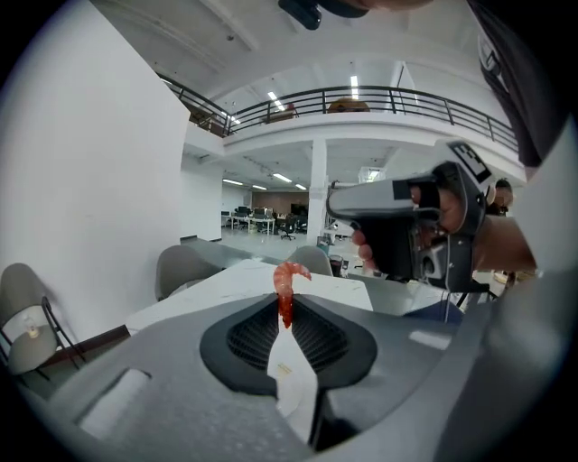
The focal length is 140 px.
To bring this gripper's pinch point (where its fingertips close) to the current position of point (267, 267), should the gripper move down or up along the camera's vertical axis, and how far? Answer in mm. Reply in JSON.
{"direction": "down", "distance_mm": 169}

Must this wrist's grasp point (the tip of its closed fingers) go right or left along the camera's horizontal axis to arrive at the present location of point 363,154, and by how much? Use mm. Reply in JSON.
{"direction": "right", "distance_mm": 1872}

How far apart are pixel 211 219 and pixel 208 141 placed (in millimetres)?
2683

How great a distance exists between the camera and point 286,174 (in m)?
5.01

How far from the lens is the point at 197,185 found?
369.3 cm

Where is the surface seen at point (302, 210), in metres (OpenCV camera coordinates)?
(0.660, -0.859, 6.054)

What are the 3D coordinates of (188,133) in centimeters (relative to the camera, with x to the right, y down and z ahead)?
(-199.0, -193.0, 203.6)

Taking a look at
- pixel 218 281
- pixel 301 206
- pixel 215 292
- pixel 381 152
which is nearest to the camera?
pixel 215 292

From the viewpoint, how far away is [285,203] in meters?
6.31

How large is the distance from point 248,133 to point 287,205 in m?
3.99

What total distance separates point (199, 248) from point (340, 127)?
13.389 ft

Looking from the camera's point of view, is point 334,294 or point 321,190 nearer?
point 334,294

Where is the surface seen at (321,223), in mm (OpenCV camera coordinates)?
(601, -112, 2323)

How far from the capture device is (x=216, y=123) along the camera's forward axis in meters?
2.83

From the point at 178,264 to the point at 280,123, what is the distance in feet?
9.06

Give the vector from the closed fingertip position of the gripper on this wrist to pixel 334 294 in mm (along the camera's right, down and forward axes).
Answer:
(189, 219, 411)

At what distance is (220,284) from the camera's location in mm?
536

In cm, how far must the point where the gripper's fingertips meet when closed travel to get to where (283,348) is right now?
32.1

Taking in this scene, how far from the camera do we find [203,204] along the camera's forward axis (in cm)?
403.2

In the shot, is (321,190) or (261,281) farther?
(321,190)

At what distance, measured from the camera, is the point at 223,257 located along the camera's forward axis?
9.325 ft

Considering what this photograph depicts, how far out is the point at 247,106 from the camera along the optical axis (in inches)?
179.51

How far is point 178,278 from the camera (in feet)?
2.32

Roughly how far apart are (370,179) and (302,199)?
13.304ft

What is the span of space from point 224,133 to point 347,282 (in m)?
4.15

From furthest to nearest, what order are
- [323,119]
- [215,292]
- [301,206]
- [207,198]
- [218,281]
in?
1. [301,206]
2. [207,198]
3. [323,119]
4. [218,281]
5. [215,292]

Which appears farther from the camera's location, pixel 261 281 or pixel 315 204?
pixel 315 204
